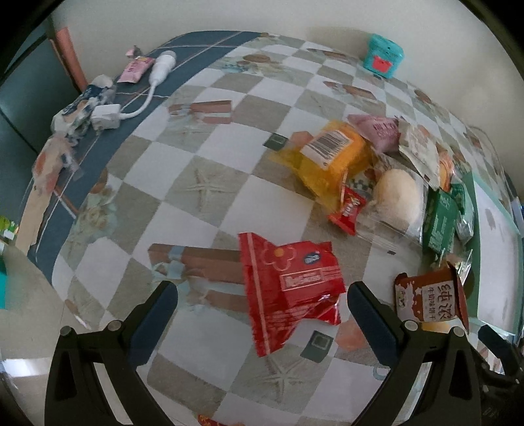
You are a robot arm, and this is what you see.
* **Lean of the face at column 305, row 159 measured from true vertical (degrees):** 51 degrees
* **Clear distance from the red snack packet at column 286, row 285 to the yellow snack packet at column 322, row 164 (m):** 0.026m
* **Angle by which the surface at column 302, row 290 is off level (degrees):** 16 degrees
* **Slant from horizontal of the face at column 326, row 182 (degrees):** 50 degrees
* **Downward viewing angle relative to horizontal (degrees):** 67 degrees
